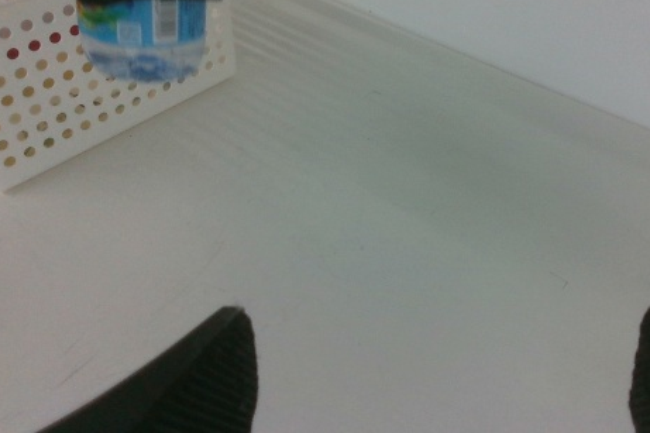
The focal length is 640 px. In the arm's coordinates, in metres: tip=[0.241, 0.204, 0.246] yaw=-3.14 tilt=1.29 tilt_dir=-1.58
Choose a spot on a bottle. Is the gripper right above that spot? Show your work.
Bottle: pixel (147, 30)
Where the gripper would land: below the picture
Offset right in the picture: about -0.137 m
Offset up in the picture: about 0.217 m
Picture right, in the arm's axes = (cos(yaw), sin(yaw)) = (cos(-3.14), sin(-3.14)) = (-1.000, -0.002)
Picture up, in the arm's axes = (-sin(yaw), cos(yaw)) = (0.002, -1.000)
Move = offset right * picture right + offset up * picture up = -0.137 * (-1.000, -0.002) + 0.217 * (0.002, -1.000) = (0.137, -0.217) m
Goal = tip + move = (0.241, 0.204) + (0.137, -0.217) = (0.378, -0.013) m
Length of the move = sqrt(0.137^2 + (-0.217)^2) = 0.257 m
Lined up (within 0.02 m)? 0.257 >= 0.02, so no
